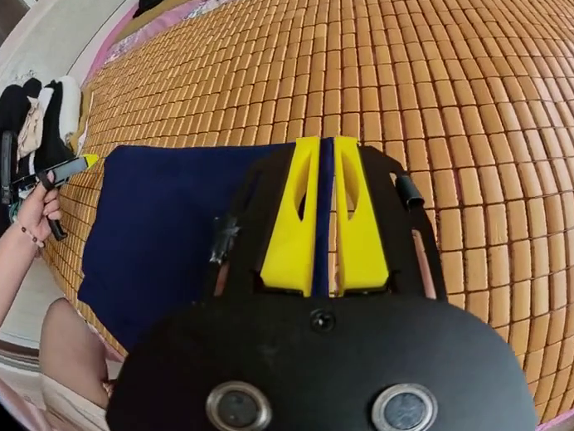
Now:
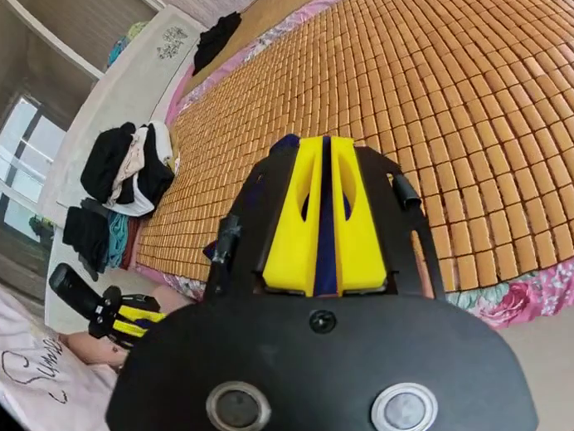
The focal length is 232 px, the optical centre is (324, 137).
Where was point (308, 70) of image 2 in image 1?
[264, 64]
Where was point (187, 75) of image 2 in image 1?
[128, 16]
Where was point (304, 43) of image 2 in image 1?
[271, 16]
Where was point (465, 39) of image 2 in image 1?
[527, 116]
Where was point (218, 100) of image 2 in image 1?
[145, 62]
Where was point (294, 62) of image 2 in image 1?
[249, 37]
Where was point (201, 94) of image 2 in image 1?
[131, 46]
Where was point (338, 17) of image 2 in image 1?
out of view
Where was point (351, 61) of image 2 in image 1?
[337, 78]
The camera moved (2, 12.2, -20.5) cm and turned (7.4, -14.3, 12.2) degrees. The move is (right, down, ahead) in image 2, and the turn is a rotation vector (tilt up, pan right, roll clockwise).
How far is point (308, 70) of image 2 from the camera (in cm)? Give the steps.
Same point in image 1: (264, 64)
Lens distortion: small
With the camera's turn undone = (264, 64) rotated by (-7.4, 14.3, -12.2) degrees = (314, 105)
Shift in y = 105 - 70 = 35 px
Pixels from centre = 105 - 137 = -32 px
Depth = (focal length · move down - pixels from centre · move ahead) / shift = (232 · 12.2 - (-32) · (-20.5)) / 35 = (2830.4 - 656) / 35 = 2174.4 / 35 = 62.1 cm
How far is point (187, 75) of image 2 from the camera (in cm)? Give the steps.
Same point in image 1: (128, 16)
Lens distortion: too large to triangulate
Depth by eye ≈ 154.8 cm
